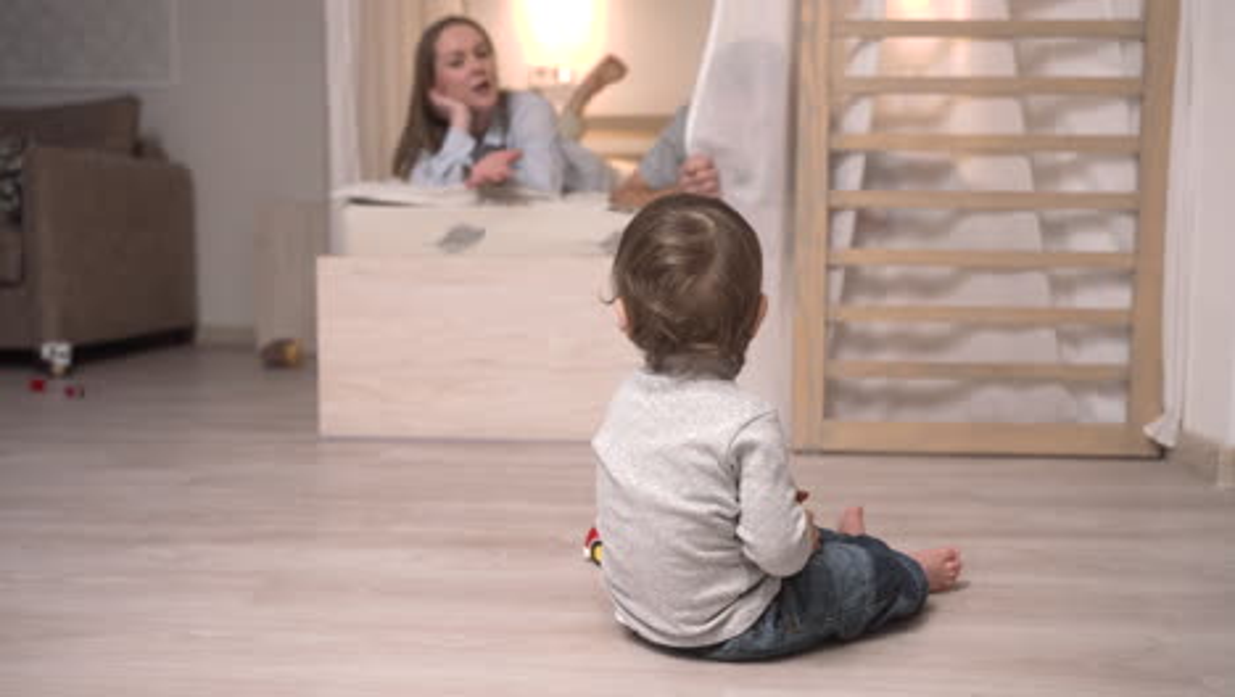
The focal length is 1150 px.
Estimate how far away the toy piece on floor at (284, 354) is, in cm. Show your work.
Opposite edges: (259, 354), (304, 354)
Real size ~ 12.7 cm
Size in the image = 304 - 259 = 45 px
Depth = focal length * real size / size in the image = 1150 * 12.7 / 45 = 324.6 cm
